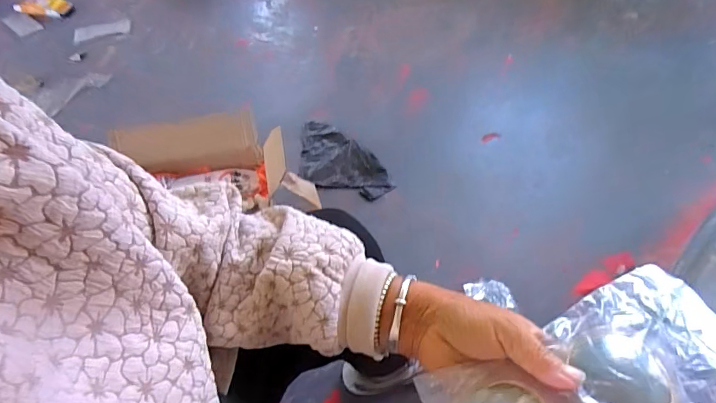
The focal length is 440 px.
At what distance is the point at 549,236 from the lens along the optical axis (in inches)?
37.18

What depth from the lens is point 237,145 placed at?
2.870 ft

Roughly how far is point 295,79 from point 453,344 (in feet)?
3.797

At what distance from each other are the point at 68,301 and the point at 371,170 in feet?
2.817

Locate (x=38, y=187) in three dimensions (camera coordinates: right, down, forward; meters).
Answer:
(-0.133, -0.006, 0.182)

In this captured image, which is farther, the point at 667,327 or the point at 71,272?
the point at 667,327

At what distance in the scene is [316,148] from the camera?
1.100 metres

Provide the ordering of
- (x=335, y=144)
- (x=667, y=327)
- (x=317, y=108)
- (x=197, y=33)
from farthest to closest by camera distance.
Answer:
1. (x=197, y=33)
2. (x=317, y=108)
3. (x=335, y=144)
4. (x=667, y=327)

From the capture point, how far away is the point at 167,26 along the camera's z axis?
4.755 feet

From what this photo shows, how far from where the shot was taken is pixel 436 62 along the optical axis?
131.5cm

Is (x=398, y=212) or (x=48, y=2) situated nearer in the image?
(x=398, y=212)

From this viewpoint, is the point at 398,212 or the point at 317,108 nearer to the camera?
the point at 398,212

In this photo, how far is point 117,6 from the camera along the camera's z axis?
1.453 metres

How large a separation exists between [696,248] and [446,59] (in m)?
0.831

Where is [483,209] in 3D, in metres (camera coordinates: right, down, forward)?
(0.290, 0.018, 1.007)

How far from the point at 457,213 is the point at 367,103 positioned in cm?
44.8

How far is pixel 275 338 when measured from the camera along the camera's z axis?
0.371 m

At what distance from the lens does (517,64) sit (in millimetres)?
1344

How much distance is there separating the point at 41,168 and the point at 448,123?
1.074m

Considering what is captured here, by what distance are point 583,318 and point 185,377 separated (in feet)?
0.868

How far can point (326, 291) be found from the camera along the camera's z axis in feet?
1.046

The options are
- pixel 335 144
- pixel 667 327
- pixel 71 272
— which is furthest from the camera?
pixel 335 144

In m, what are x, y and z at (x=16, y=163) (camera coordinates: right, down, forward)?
(-0.138, -0.015, 0.176)
